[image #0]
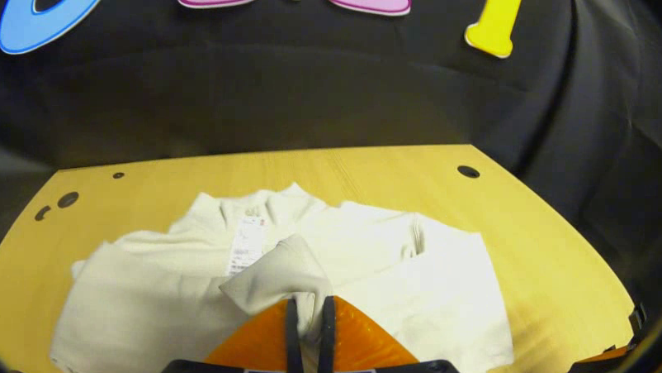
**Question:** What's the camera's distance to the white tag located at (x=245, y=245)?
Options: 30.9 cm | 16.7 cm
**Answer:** 30.9 cm

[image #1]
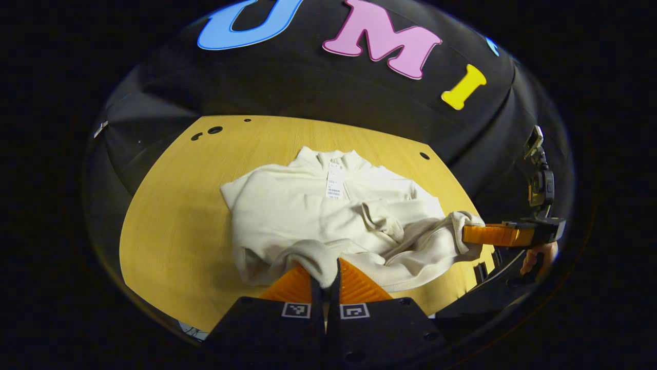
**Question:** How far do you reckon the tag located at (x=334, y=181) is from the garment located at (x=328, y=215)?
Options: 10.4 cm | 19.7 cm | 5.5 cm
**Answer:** 10.4 cm

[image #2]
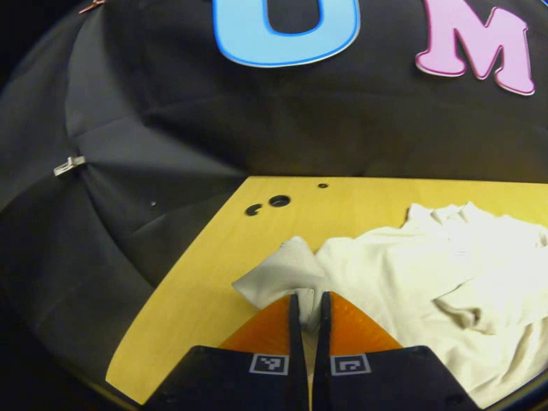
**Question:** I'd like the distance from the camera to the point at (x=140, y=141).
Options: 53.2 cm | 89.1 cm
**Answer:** 53.2 cm

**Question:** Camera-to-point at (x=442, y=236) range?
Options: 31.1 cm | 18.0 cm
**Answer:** 31.1 cm

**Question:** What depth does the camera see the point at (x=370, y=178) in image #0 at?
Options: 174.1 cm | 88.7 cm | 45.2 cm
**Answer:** 45.2 cm

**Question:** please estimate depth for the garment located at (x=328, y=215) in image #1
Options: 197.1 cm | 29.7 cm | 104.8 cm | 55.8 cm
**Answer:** 29.7 cm

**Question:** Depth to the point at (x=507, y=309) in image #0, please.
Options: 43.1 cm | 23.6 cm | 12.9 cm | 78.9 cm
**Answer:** 23.6 cm

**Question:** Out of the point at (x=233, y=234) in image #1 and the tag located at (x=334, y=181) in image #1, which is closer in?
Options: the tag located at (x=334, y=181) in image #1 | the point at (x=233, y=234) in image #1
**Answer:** the point at (x=233, y=234) in image #1

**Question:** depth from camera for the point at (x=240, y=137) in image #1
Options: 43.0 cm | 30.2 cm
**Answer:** 43.0 cm

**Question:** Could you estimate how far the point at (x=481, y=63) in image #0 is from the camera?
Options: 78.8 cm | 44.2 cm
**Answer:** 44.2 cm

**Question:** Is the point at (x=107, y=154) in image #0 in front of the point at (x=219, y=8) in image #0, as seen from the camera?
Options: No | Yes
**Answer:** No

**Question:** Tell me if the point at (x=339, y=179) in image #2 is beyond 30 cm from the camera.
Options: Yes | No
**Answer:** Yes

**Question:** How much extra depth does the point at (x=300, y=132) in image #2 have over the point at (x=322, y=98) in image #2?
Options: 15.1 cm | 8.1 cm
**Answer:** 8.1 cm

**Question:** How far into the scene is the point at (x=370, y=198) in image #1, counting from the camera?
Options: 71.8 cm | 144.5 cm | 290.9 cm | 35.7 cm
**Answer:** 35.7 cm

